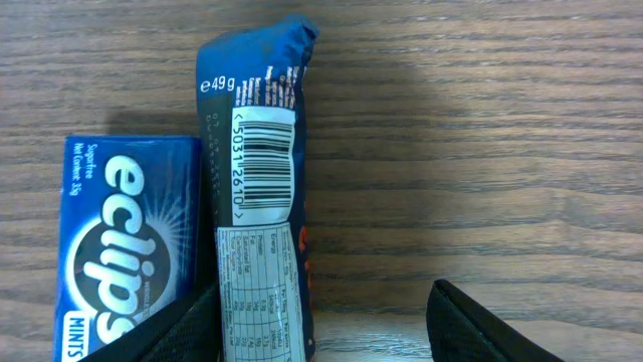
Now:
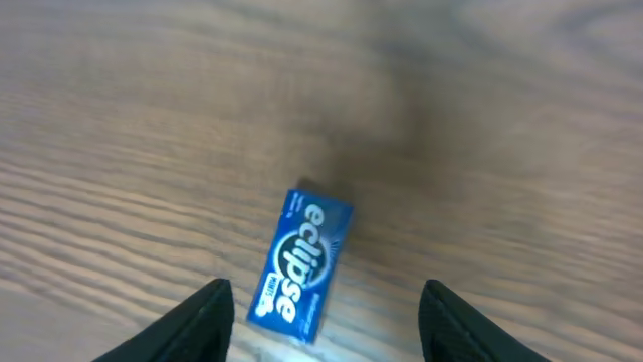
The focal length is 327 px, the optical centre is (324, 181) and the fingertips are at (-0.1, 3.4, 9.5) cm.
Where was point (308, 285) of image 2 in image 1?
[147, 311]
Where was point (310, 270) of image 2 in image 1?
[144, 284]
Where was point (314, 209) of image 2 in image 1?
[122, 165]
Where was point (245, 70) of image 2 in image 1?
out of view
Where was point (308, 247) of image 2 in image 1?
[127, 242]
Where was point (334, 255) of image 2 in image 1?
[181, 242]
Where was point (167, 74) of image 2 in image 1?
out of view
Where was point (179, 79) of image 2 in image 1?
out of view
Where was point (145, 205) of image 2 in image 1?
out of view
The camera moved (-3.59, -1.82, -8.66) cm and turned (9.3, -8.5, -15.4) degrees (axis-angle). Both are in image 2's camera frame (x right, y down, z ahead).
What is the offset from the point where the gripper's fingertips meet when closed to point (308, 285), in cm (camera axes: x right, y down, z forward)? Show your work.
Same point in image 1: (147, 311)
Lens distortion: small
With the camera's turn undone = (147, 311) rotated by (-9.3, 8.5, 15.4) degrees = (162, 317)
Disparity in x = 162 - 308 = -146 px
Pixels from centre = 162 - 324 = -162 px
Depth = (focal length · move right - pixels from centre · move ahead) / disparity = (327 · (-3.59) - (-162) · (-8.66)) / (-146) = (-1173.93 - 1402.92) / (-146) = -2576.85 / (-146) = 17.6 cm
Right of the camera = (x - centre x) · depth / focal length = (308 - 324) · 17.6 / 327 = -0.9 cm
Down from the camera = (y - centre y) · depth / focal length = (285 - 181) · 17.6 / 327 = 5.6 cm
Offset = (right, down, depth) - fingertips = (-0.9, 5.6, 17.6) - (-0.1, 3.4, 9.5) = (-0.8, 2.2, 8.1) cm
Between the fingers? no
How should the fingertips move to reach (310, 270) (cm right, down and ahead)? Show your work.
Same point in image 1: (144, 284)
Lens distortion: small
With the camera's turn undone = (144, 284) rotated by (-9.3, 8.5, 15.4) degrees = (168, 290)
Disparity in x = 168 - 310 = -142 px
Pixels from centre = 168 - 324 = -156 px
Depth = (focal length · move right - pixels from centre · move ahead) / disparity = (327 · (-3.59) - (-156) · (-8.66)) / (-142) = (-1173.93 - 1350.96) / (-142) = -2524.89 / (-142) = 17.8 cm
Right of the camera = (x - centre x) · depth / focal length = (310 - 324) · 17.8 / 327 = -0.8 cm
Down from the camera = (y - centre y) · depth / focal length = (270 - 181) · 17.8 / 327 = 4.8 cm
Offset = (right, down, depth) - fingertips = (-0.8, 4.8, 17.8) - (-0.1, 3.4, 9.5) = (-0.7, 1.4, 8.3) cm
Between the fingers? no
